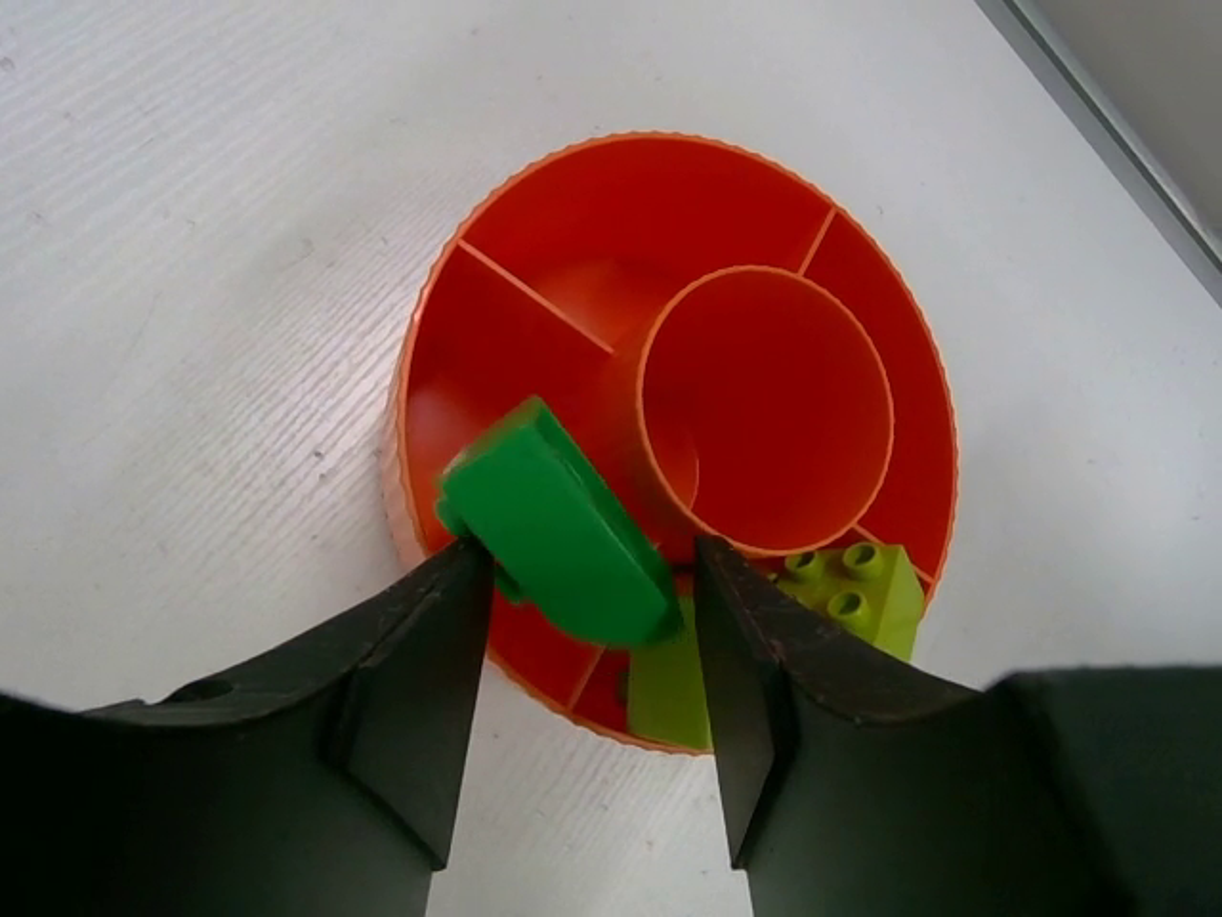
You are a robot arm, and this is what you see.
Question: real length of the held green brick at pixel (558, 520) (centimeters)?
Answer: Approximately 4.9 cm.

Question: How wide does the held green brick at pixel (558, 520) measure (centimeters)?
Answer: Approximately 2.8 cm.

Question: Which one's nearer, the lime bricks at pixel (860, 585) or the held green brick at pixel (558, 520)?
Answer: The held green brick.

